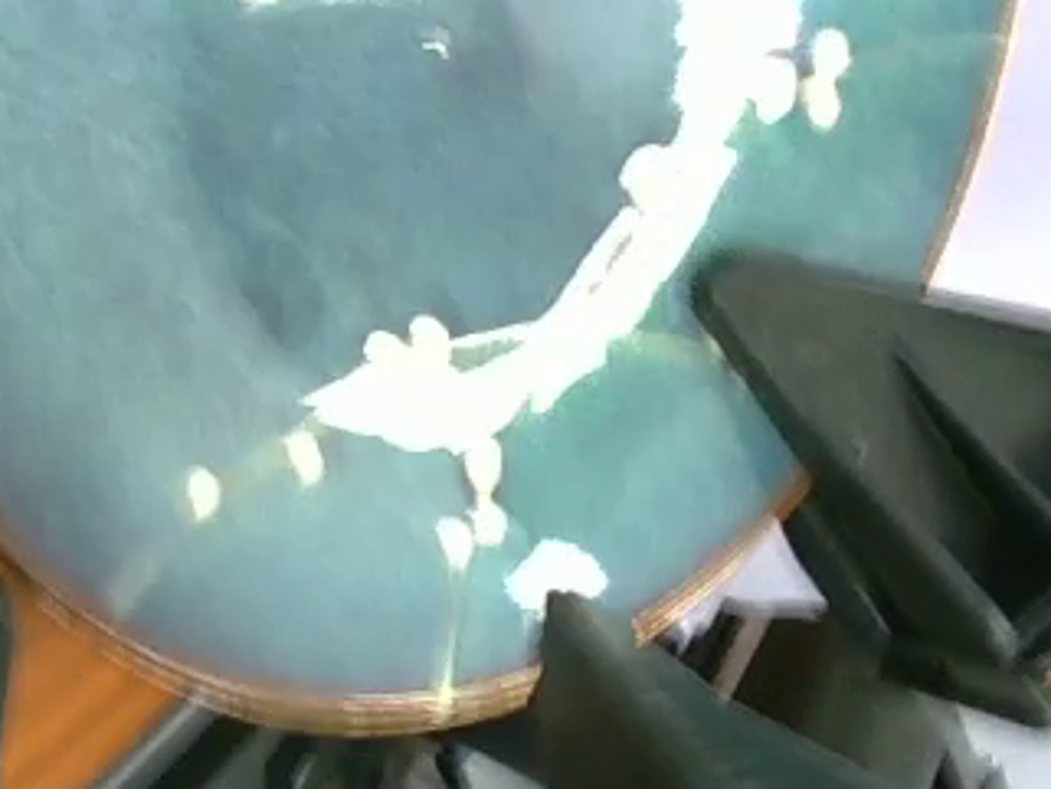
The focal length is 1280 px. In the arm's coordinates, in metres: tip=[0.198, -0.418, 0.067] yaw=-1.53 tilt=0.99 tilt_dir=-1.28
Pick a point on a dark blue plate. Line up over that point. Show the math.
Dark blue plate: pixel (116, 44)
Going straight down, the gripper lands at: (91, 519)
Offset right in the picture ≈ 0.031 m
Offset up in the picture ≈ 0.048 m
Picture right, in the arm's axes = (cos(yaw), sin(yaw)) = (cos(-1.53), sin(-1.53)) = (0.041, -0.999)
Picture up, in the arm's axes = (-sin(yaw), cos(yaw)) = (0.999, 0.041)
Move = offset right * picture right + offset up * picture up = 0.031 * (0.041, -0.999) + 0.048 * (0.999, 0.041) = (0.049, -0.029) m
Goal = tip + move = (0.198, -0.418) + (0.049, -0.029) = (0.247, -0.447) m
Length of the move = sqrt(0.049^2 + (-0.029)^2) = 0.057 m
Lined up before moving (within 0.02 m)? 0.057 >= 0.02, so no
